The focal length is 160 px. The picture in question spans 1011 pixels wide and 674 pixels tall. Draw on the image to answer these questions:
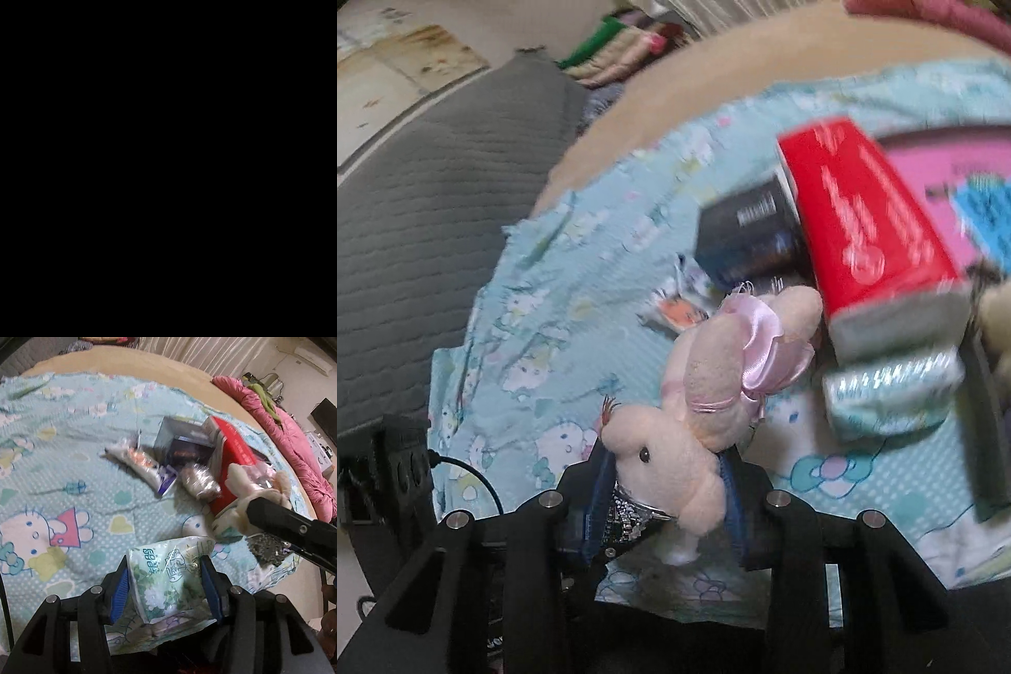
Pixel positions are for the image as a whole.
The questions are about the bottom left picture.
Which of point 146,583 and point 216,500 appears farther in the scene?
point 216,500

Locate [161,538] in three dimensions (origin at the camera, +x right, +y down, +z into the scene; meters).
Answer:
(-0.008, 0.040, 0.189)

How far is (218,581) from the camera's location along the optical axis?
0.082m

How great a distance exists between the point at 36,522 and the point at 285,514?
0.732 feet

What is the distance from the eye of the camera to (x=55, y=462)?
175 millimetres

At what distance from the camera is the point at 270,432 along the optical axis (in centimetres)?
77.2

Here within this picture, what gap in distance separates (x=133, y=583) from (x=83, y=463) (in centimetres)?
17.6

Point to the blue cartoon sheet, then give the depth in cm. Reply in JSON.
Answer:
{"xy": [39, 461], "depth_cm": 16.4}

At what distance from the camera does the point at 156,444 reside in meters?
0.278

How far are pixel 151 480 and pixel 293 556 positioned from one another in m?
0.397

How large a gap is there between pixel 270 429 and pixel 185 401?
661 millimetres

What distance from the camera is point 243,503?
110mm

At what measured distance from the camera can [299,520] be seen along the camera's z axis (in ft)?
0.228

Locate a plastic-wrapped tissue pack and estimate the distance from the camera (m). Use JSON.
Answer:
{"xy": [165, 577], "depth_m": 0.099}

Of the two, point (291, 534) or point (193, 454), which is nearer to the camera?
point (291, 534)

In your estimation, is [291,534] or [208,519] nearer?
[291,534]

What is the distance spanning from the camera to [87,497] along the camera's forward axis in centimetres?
17.4

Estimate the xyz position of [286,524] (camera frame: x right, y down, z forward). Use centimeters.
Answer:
(7.0, 1.0, 7.4)

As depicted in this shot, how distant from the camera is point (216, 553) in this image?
21.0cm
